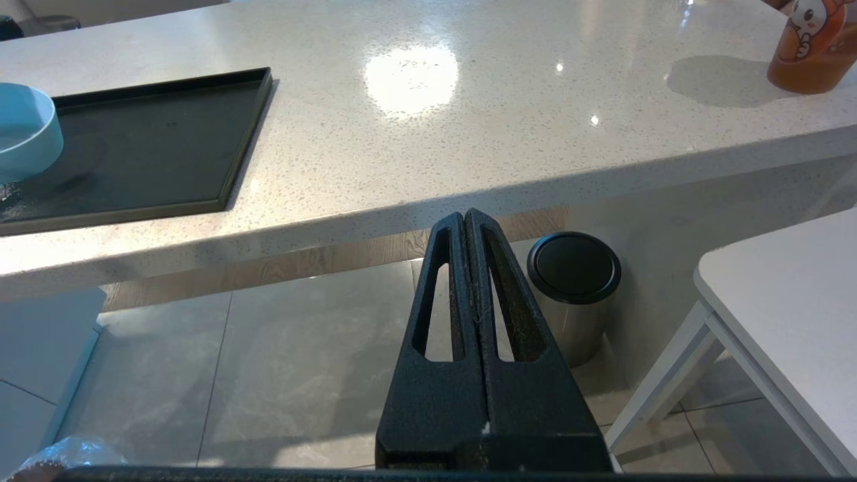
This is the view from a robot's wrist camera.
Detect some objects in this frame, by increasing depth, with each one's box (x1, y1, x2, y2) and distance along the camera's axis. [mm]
orange cup: [767, 0, 857, 94], 394 mm
white stool: [605, 208, 857, 475], 418 mm
light blue bowl: [0, 83, 64, 183], 428 mm
black rectangular tray: [0, 68, 272, 235], 478 mm
metal trash can: [527, 232, 621, 368], 944 mm

